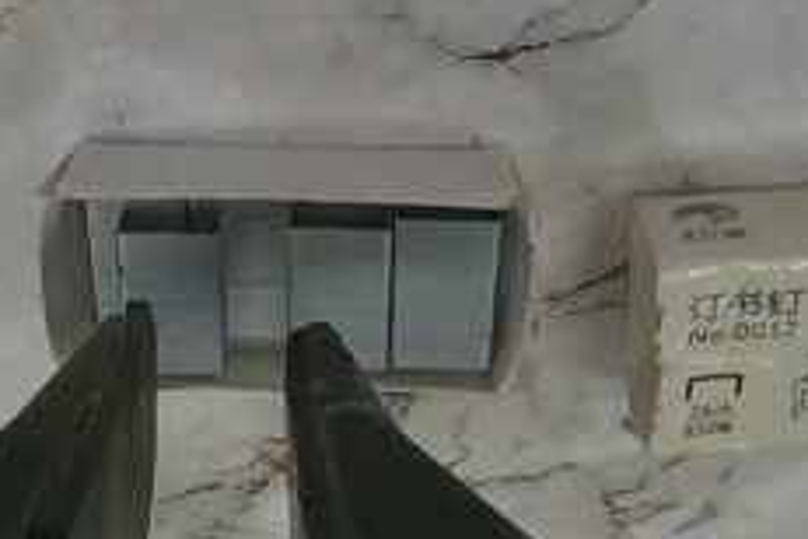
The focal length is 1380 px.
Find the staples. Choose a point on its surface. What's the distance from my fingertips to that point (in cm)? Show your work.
Where the fingertips would meet: pixel (219, 343), depth ≈ 14.9 cm
Staples: pixel (337, 292), depth ≈ 16.7 cm
Ahead = object depth − fingertip depth = 16.7 − 14.9 = 1.8 cm
Right of the fingertips ≈ 1.3 cm
Down from the fingertips ≈ -0.4 cm
Total distance = √(ahead² + right² + down²) = √(1.8² + 1.3² + (-0.4)²) = 2.3 cm
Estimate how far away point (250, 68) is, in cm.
16.5
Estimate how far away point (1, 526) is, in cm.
8.7
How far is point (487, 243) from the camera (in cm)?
16.2
